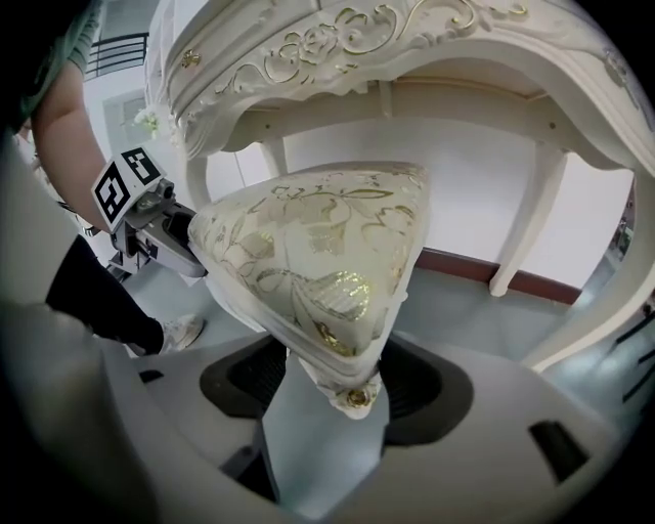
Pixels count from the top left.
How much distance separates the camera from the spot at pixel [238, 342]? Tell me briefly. Depth: 2.7 inches.
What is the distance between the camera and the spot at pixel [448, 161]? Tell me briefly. About 14.6 inches from the camera.
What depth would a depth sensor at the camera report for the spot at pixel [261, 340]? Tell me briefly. I'd say 2.8 inches.
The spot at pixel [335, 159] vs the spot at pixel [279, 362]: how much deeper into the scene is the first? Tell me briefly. 18.1 inches more distance.
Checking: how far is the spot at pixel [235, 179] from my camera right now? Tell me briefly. Around 31.4 inches.
